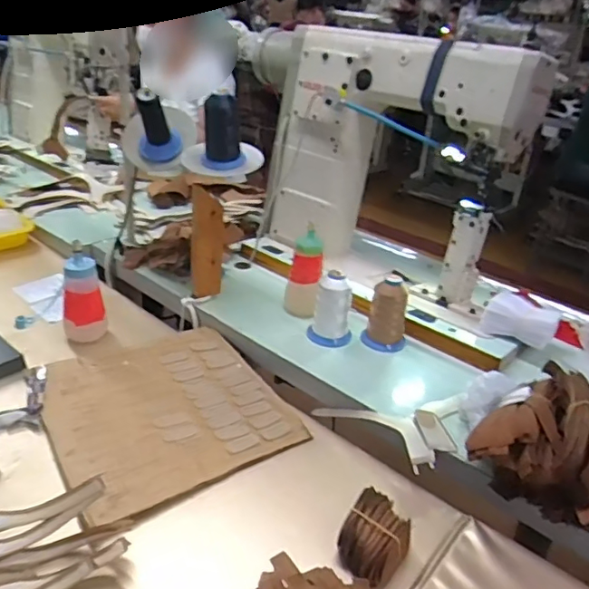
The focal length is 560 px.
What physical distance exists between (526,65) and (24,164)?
1.212 m

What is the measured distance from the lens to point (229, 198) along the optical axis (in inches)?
51.87

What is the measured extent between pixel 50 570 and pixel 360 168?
0.819m

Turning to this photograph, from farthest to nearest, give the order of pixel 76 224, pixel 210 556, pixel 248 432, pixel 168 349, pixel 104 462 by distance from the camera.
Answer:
pixel 76 224 → pixel 168 349 → pixel 248 432 → pixel 104 462 → pixel 210 556

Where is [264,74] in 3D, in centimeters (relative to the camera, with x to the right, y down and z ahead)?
(-5.9, -42.9, 108.6)

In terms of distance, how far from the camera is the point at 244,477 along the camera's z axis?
64.7cm

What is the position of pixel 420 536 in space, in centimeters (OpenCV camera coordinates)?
(13.2, 25.6, 58.7)

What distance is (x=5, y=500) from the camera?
587mm

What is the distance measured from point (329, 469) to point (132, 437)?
0.240 m

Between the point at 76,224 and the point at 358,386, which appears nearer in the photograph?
the point at 358,386

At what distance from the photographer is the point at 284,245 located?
1.124m

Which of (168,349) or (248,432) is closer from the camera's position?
(248,432)

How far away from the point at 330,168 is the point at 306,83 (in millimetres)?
158

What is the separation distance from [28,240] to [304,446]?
2.488ft

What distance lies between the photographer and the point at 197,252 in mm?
899

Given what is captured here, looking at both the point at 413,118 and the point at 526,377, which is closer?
the point at 526,377

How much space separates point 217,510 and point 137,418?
171 mm

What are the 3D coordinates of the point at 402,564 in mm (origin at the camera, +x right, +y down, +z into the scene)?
(108, 271, 557)

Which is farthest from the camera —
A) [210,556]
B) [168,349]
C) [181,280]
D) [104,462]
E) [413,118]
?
[413,118]

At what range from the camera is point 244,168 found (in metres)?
0.864

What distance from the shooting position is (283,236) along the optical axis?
1118 millimetres

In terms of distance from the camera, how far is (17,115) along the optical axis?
161.7cm

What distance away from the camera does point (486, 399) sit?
705mm
